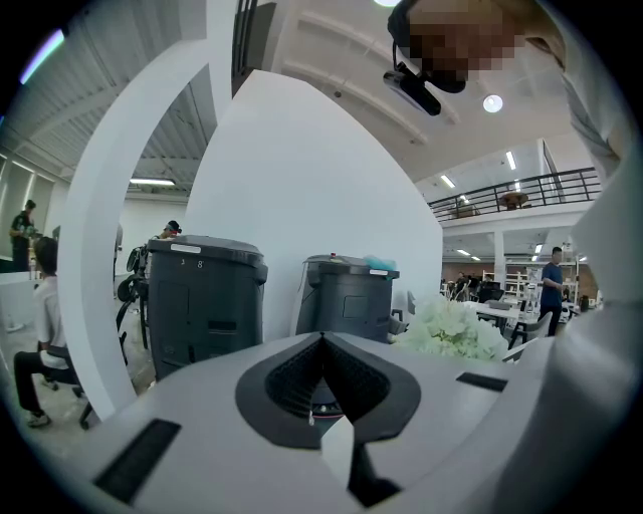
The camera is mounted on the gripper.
how far past point column 325, row 293 is point column 438, row 180, depth-wise
Give it in centimeters.
Answer:
401.7
how far is it point column 219, row 318 to point column 221, row 159
Give it in centimeters.
Answer:
148.5
I'd like the distance from the camera to point column 211, row 191. Give it in centimeters.
Answer:
116.2
What distance is there between point column 438, row 180 and point column 301, row 304? Give it in centimeters.
Answer:
713.3
Work out which of point column 301, row 304 and point column 219, row 318 is closer to the camera.
Answer:
point column 219, row 318
What's the z-distance of point column 431, row 198 from the camera? Give it in centimeters.
Answer:
545.2
Give the depth of point column 221, row 159 relative to the camera. Give it in centimeters.
Answer:
117.9
